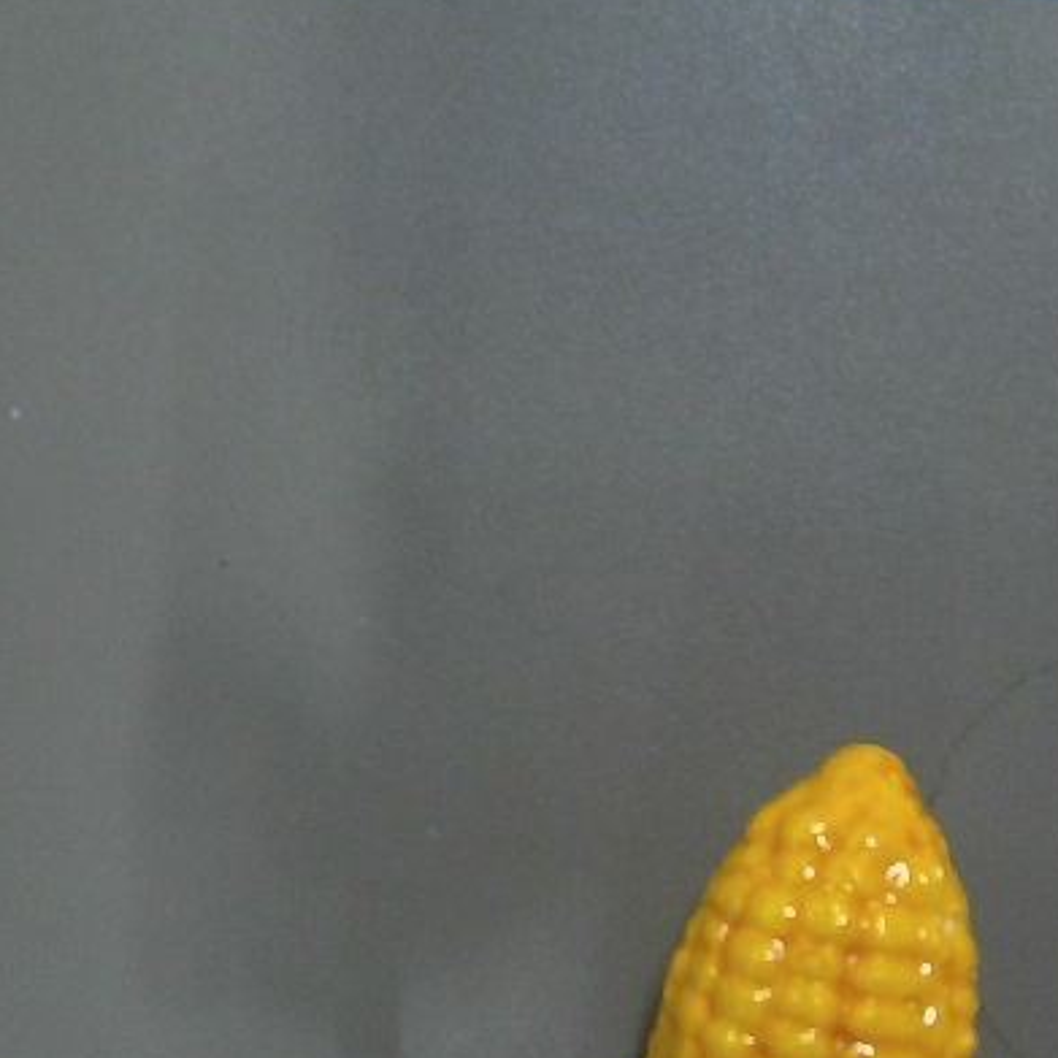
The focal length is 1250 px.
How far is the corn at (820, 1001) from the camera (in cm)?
14.8
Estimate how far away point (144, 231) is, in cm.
18.4
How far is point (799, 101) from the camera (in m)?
0.181
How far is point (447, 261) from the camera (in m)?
0.183
